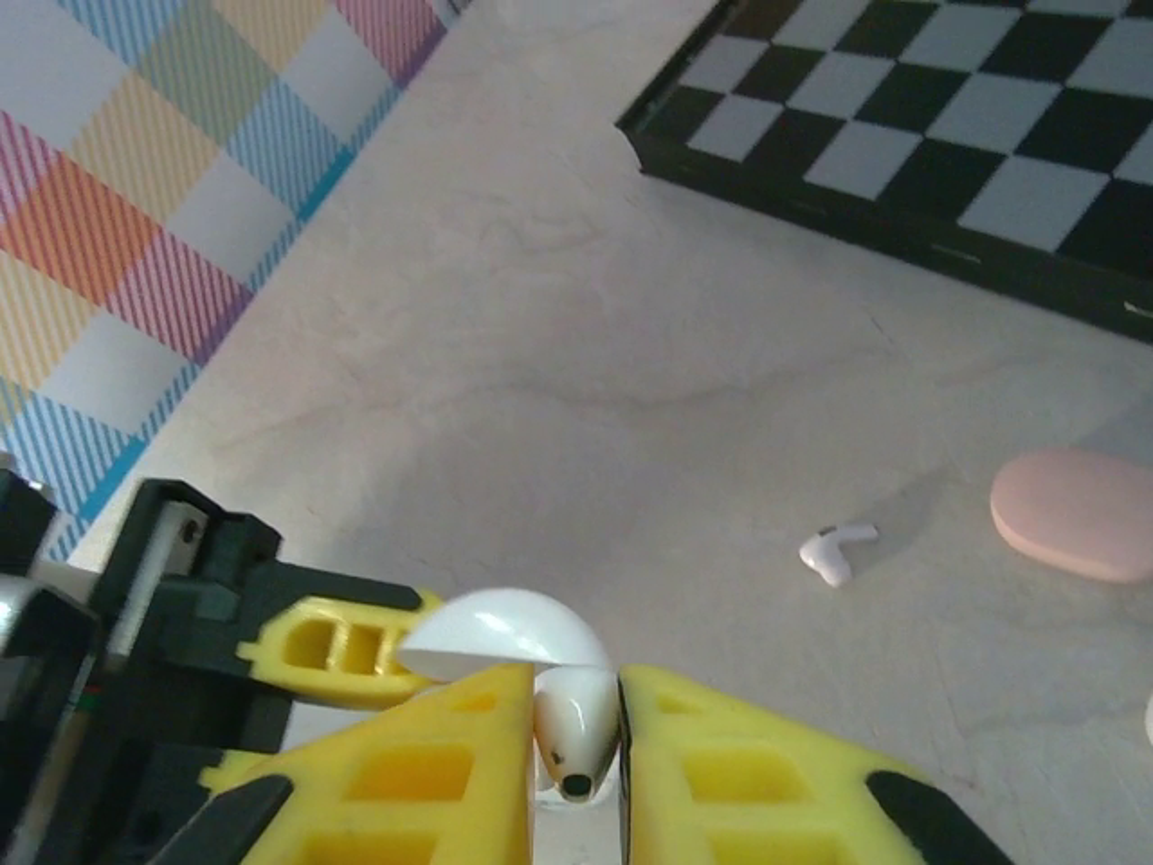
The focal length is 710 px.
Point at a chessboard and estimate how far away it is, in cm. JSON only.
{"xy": [937, 125], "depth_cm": 32.8}
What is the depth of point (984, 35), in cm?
33.8
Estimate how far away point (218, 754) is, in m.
0.143
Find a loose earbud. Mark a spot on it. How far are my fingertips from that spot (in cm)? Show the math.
Where the fingertips would meet: pixel (579, 702), depth ≈ 9.3 cm
Loose earbud: pixel (833, 550), depth ≈ 29.6 cm
Forward = object depth − fingertip depth = 29.6 − 9.3 = 20.3 cm
Right of the fingertips ≈ 11.0 cm
Down from the fingertips ≈ 1.3 cm
Total distance = √(forward² + right² + down²) = √(20.3² + 11.0² + 1.3²) = 23.1 cm
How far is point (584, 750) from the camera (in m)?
0.085
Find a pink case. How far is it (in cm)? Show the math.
Location: (1080, 514)
Opposite edges: (1071, 449), (1071, 572)
Size in pixels = 572 − 449 = 123 px
True size ≈ 4.5 cm
Depth = focal length × true size ÷ size in pixels = 710 × 4.5 ÷ 123 = 26.0 cm
